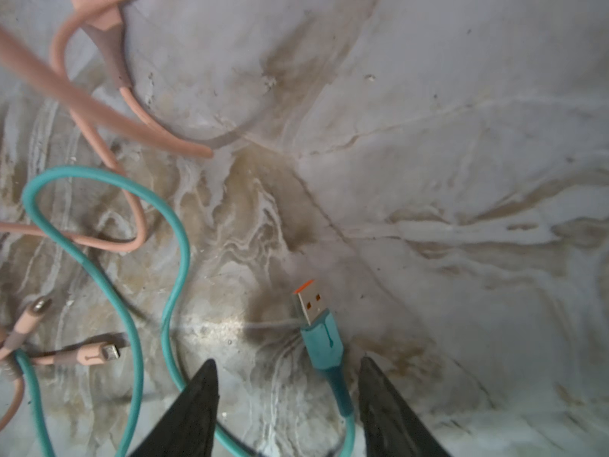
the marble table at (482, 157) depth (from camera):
3.5 in.
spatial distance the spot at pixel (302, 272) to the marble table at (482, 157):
2.8 in.
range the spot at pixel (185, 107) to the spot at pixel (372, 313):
4.1 in.
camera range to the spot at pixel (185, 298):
4.3 in.
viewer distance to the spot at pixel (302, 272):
4.0 in.
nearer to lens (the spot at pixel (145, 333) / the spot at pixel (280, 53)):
The spot at pixel (280, 53).
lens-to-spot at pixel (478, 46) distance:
3.4 in.
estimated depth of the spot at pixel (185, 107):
3.9 in.
